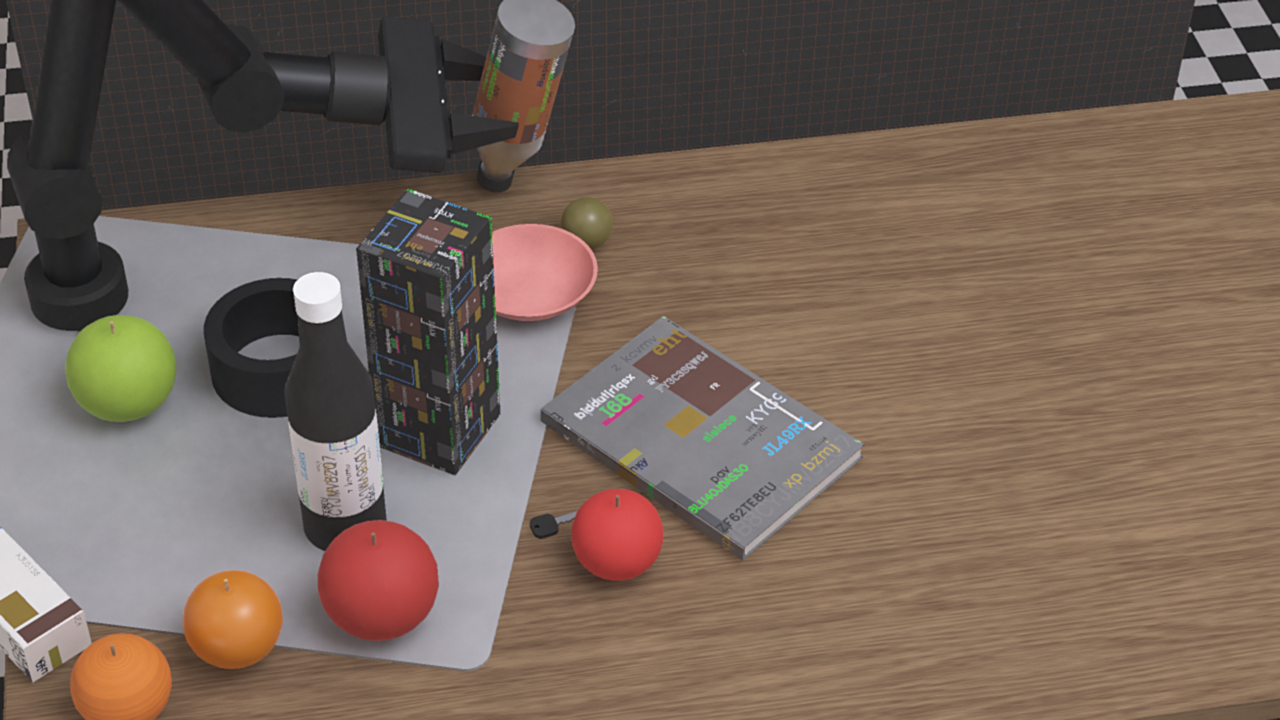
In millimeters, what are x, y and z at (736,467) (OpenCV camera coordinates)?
(71, 79, 1683)

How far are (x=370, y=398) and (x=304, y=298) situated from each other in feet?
0.331

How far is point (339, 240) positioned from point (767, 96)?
58.1 centimetres

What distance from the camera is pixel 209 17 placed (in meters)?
1.716

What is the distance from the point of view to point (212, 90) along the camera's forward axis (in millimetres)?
1768

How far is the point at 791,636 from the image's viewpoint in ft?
5.228

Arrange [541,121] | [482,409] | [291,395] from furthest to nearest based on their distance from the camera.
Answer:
[541,121] > [482,409] > [291,395]

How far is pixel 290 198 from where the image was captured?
1915 millimetres

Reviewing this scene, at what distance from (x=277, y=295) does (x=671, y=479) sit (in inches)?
13.51

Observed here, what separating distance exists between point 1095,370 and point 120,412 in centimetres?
74.0

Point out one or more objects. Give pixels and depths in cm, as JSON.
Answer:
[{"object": "bowl", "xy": [540, 271], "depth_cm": 184.5}, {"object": "box", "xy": [431, 329], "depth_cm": 159.3}]

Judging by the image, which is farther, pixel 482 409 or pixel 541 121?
pixel 541 121

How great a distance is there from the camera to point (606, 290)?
184.0cm

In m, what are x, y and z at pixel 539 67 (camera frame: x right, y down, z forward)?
(-0.078, -0.228, 1.794)

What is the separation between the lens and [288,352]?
178.2 cm

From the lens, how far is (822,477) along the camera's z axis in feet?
5.500

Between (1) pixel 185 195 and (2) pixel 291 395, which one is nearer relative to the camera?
(2) pixel 291 395

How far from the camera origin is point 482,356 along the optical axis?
166.5 cm
